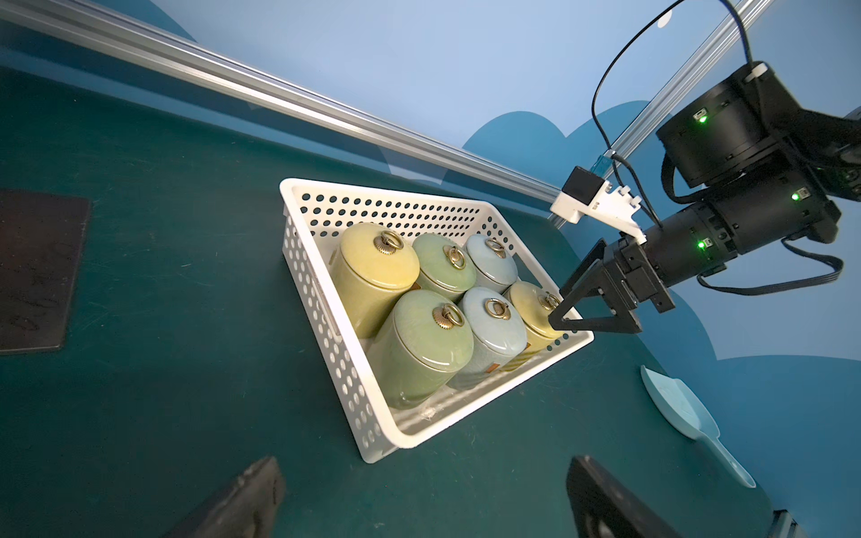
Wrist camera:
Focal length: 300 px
(1) End effector frame, image vertical: up or down toward the white perforated basket at column 324, row 208?
Solution: It has to go up to point at the white perforated basket at column 324, row 208.
(2) Report fingertip-to-green canister at column 419, row 350 range.
Solution: Around 13.8 centimeters, I'd say.
(3) Is the yellow canister at column 375, row 262 within a radius of 30 centimeters around the gripper fingertips? Write 1 for yes and 0 for no.
Solution: 1
